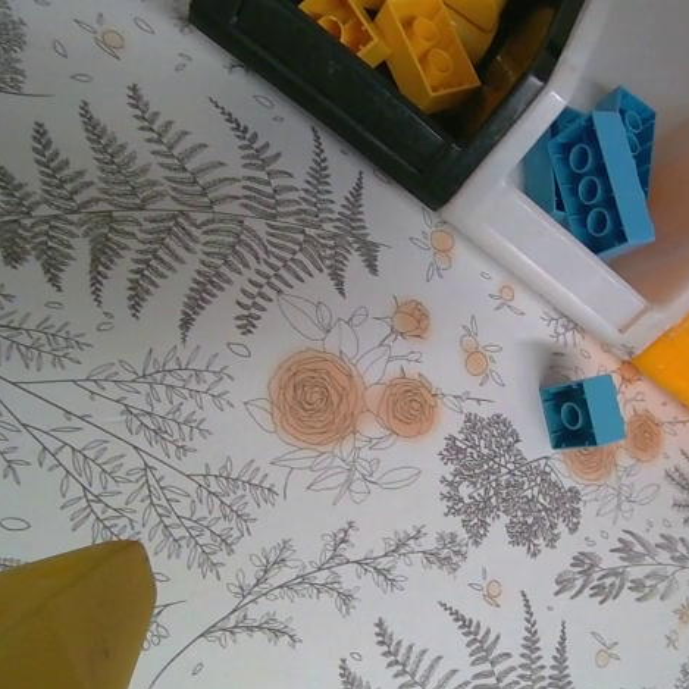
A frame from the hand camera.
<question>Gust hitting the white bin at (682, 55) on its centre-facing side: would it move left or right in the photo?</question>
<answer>right</answer>
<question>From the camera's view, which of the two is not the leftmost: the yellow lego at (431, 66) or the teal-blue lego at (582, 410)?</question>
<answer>the teal-blue lego</answer>
